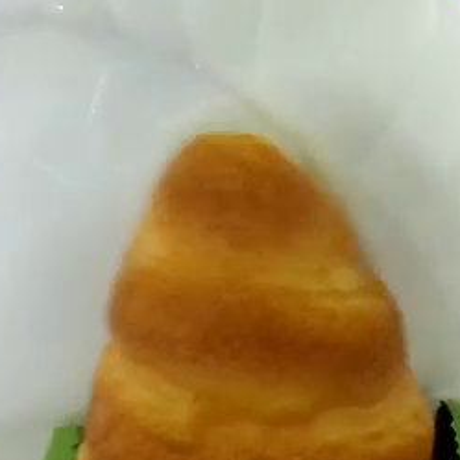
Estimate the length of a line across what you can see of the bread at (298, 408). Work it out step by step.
Actual span ≈ 5.9 cm
Edge pixels: (89, 408), (431, 408)
Span in pixels = 431 − 89 = 342 px
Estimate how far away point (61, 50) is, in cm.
10.6
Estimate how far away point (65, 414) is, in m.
0.137
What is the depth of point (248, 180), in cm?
10.1
